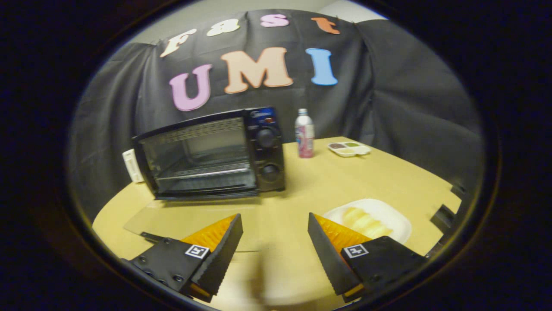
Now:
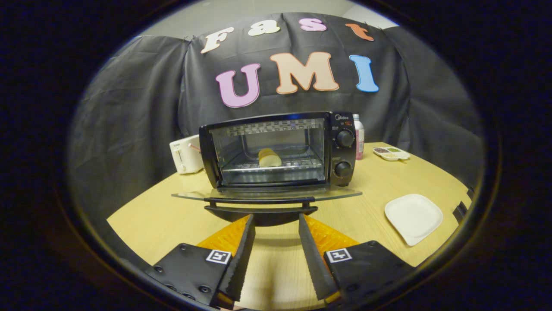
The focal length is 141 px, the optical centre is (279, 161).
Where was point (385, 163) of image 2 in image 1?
[339, 160]
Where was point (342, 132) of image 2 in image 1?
[262, 131]
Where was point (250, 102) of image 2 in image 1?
[201, 104]
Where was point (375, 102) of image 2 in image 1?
[333, 96]
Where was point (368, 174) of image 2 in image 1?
[316, 174]
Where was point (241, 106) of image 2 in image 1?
[192, 109]
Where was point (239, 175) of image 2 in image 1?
[180, 182]
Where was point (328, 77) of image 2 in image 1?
[281, 73]
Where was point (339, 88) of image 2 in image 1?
[292, 83]
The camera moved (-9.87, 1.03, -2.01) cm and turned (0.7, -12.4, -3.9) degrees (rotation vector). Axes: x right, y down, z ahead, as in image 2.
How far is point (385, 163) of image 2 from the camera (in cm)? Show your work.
Same point in image 1: (339, 160)
Lens distortion: too large to triangulate
Depth by eye ≈ 42.9 cm
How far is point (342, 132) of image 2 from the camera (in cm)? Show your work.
Same point in image 1: (262, 131)
Lens distortion: too large to triangulate
Depth by eye ≈ 25.6 cm
